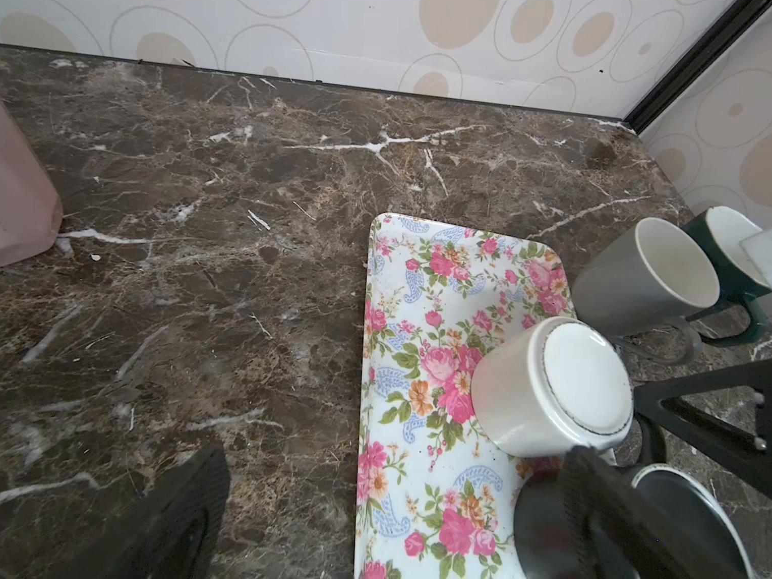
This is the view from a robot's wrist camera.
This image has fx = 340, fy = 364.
**Question:** If the left half of the photo were blacked out, could you still see the white cup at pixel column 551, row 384?
**Answer:** yes

**Question:** If one arm comes in from the left edge of the photo and another from the right, which arm is farther from the white cup, right or left?
**Answer:** left

